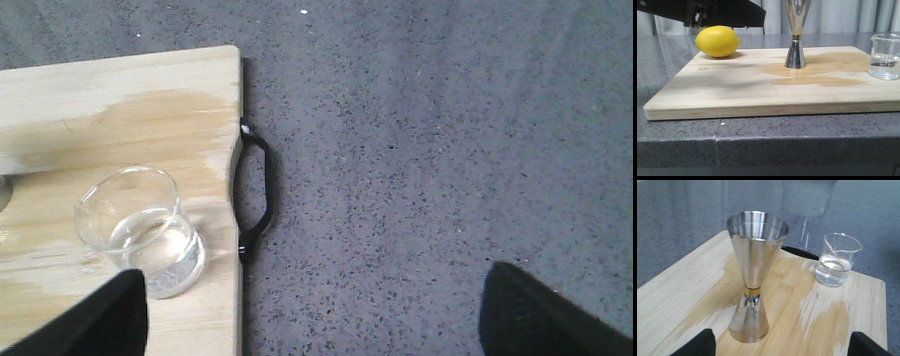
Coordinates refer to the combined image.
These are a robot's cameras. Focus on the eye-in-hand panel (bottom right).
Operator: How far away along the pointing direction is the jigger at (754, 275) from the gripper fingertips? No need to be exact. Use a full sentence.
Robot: Measured along the approach axis, the fingertips are short of the jigger at (754, 275) by 3 in.
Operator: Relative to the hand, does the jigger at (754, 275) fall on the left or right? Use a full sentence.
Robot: Compared with the jaws, the jigger at (754, 275) is off to the left.
